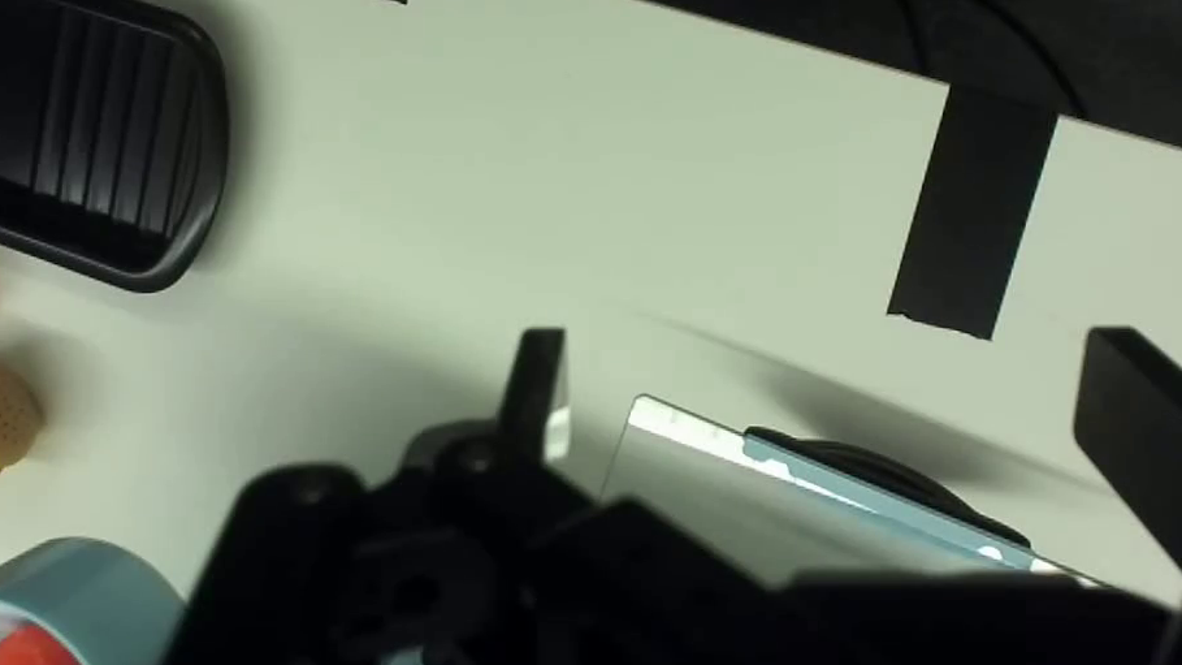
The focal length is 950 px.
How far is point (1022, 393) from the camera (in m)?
0.460
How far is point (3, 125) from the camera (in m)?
0.547
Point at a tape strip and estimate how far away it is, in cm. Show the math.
Position in the image: (991, 146)
Endpoints: (937, 326), (1006, 97)
Apparent size = √((1006 - 937)² + (326 - 97)²) = 239 px
Physical size ≈ 11.2 cm
Distance = focal length · physical size / apparent size = 950 · 11.2 / 239 = 44.5 cm
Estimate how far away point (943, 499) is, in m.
0.467
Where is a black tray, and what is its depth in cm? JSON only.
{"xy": [26, 90], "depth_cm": 54.0}
